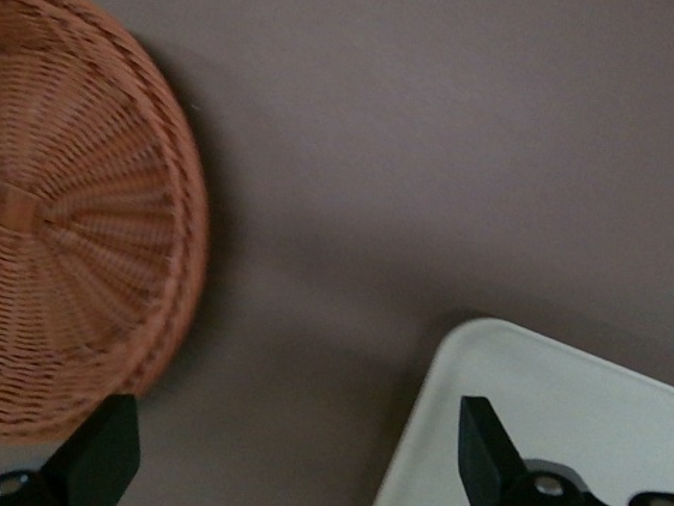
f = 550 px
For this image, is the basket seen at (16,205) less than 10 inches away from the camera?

no

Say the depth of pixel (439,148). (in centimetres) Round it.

approx. 33 centimetres

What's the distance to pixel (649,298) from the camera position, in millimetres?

approx. 329 millimetres

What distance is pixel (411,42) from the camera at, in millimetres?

approx. 328 millimetres

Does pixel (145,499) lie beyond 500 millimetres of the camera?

no

